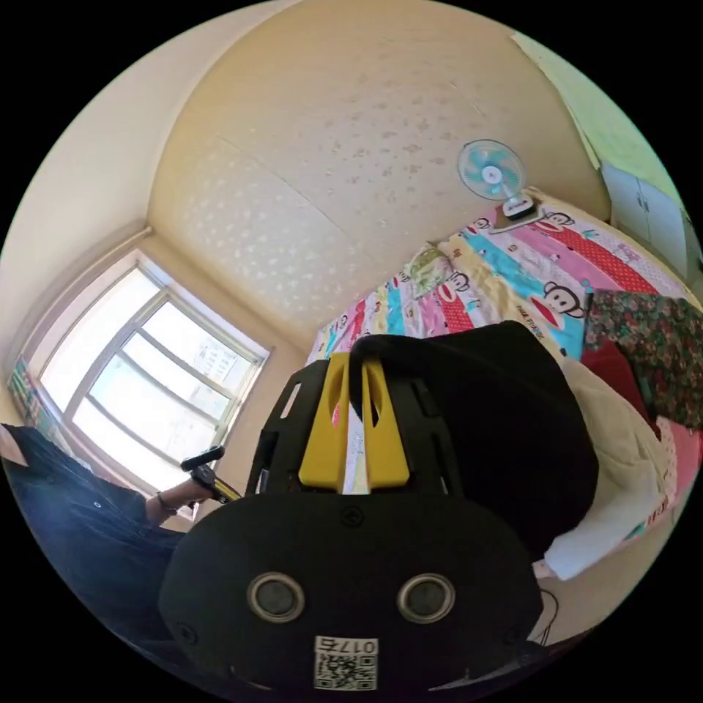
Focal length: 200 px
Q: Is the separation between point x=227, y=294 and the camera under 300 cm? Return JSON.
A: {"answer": true}
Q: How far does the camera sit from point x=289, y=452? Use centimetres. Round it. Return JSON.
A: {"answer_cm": 7}
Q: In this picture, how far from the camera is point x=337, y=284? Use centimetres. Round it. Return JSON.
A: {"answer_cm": 146}
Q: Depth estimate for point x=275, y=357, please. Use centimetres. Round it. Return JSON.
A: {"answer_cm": 185}
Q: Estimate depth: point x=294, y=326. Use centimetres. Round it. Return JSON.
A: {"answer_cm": 188}
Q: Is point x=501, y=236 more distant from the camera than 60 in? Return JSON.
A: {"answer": false}
